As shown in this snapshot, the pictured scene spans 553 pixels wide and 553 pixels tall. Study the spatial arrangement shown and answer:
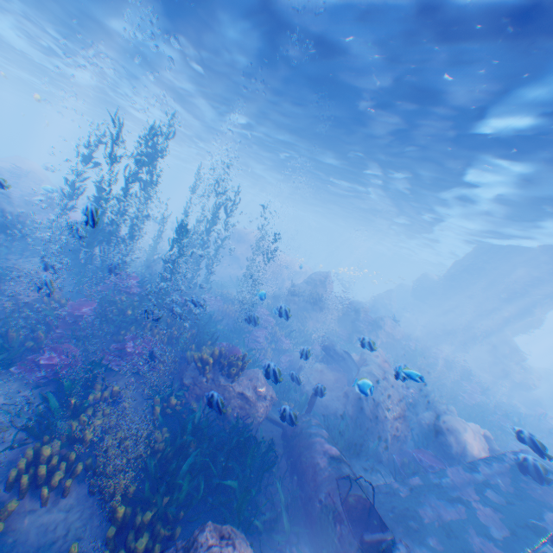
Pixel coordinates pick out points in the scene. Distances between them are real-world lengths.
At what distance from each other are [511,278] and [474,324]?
5.04 meters

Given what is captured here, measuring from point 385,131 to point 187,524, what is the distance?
16685 millimetres

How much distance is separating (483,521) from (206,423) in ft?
22.5

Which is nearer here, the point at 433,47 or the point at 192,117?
the point at 433,47

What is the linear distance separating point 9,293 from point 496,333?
111ft

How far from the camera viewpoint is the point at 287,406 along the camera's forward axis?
6539mm

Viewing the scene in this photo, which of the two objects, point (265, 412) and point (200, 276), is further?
point (200, 276)

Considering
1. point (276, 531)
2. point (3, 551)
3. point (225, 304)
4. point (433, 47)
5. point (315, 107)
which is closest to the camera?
point (3, 551)

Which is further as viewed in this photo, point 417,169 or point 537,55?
point 417,169

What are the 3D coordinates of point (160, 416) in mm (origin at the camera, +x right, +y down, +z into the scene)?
(-2895, 3476, 6887)

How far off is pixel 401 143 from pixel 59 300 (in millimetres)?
17070

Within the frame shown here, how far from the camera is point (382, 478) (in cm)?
862

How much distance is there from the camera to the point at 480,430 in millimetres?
10492

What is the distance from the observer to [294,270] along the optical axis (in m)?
30.8

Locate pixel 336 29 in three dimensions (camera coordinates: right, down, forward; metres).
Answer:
(1.98, -8.12, 9.10)

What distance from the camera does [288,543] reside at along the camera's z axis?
5.59 m

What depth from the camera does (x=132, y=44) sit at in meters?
15.3

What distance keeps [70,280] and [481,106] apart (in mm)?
18126

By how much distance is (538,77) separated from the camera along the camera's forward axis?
8008 mm

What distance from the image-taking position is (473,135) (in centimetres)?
1172

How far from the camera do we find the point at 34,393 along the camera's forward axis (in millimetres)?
6766

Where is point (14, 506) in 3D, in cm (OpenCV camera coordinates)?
(-410, 360, 432)

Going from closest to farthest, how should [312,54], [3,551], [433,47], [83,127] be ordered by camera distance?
[3,551] → [433,47] → [312,54] → [83,127]
